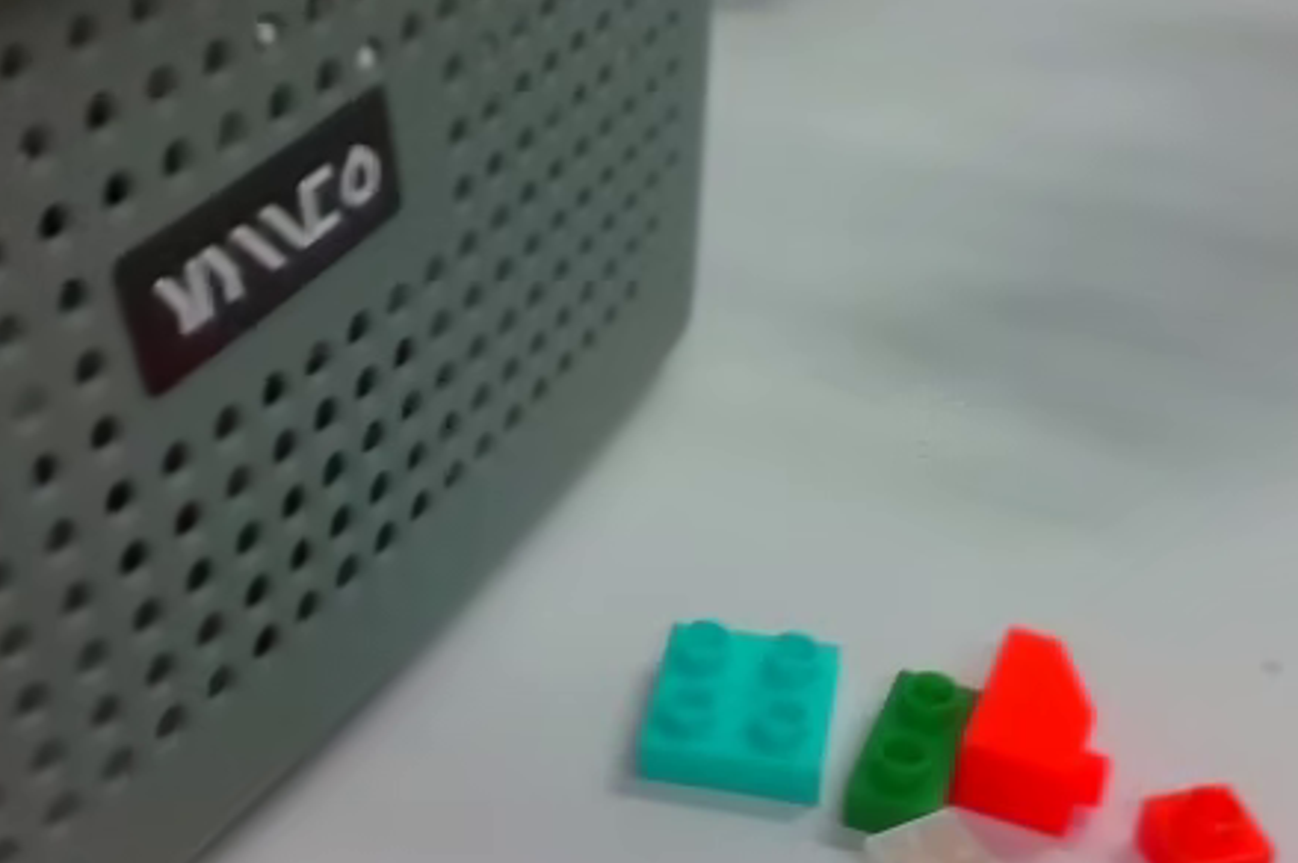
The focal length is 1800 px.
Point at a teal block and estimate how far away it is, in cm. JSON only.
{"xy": [737, 716], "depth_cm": 31.0}
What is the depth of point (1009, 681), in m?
0.310
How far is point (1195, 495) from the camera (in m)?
0.379
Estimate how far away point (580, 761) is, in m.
0.313
